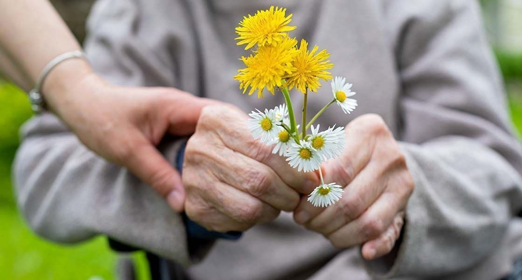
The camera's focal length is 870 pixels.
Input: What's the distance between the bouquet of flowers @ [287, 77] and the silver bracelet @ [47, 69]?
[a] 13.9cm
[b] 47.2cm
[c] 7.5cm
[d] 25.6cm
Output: d
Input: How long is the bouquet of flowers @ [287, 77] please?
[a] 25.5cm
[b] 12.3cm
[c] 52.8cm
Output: b
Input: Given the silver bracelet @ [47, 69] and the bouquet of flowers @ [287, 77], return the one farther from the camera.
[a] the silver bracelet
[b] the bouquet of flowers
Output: a
